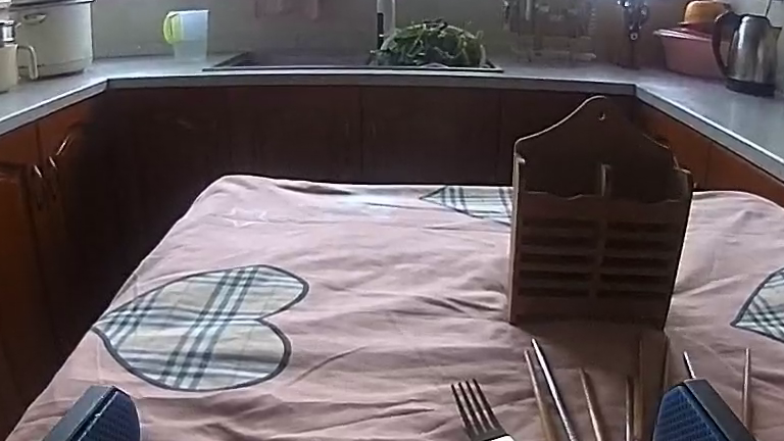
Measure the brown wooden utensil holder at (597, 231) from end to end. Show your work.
Real span ≈ 19.1 cm
Opposite edges: (598, 321), (604, 97)
Span in pixels = √((604 − 598)² + (321 − 97)²) = 224 px
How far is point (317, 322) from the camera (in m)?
0.506
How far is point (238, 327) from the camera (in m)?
0.490
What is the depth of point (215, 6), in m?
2.037
